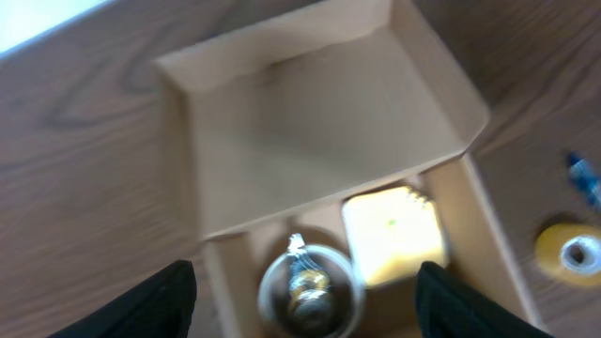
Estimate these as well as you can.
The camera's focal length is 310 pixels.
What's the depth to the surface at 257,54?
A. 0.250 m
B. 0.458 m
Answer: A.
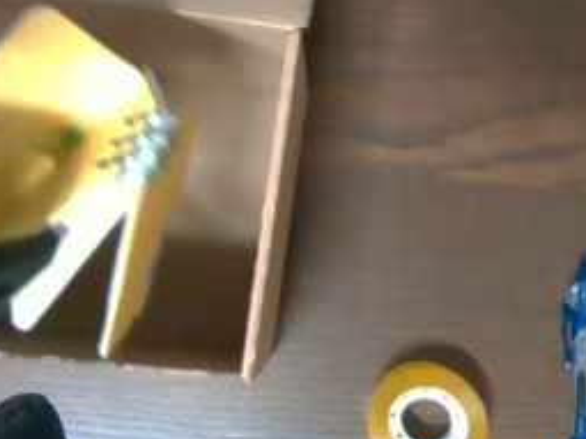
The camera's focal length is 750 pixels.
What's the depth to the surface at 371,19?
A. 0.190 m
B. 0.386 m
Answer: B.
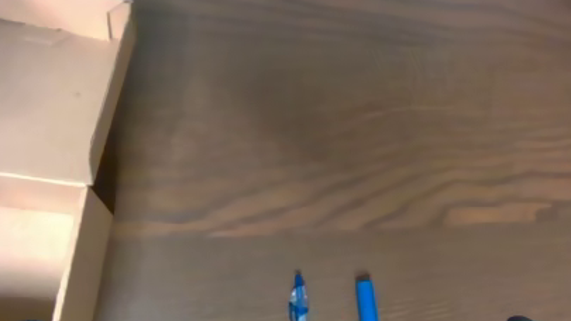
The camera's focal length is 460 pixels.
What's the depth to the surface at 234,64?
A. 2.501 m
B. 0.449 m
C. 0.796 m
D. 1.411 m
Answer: B.
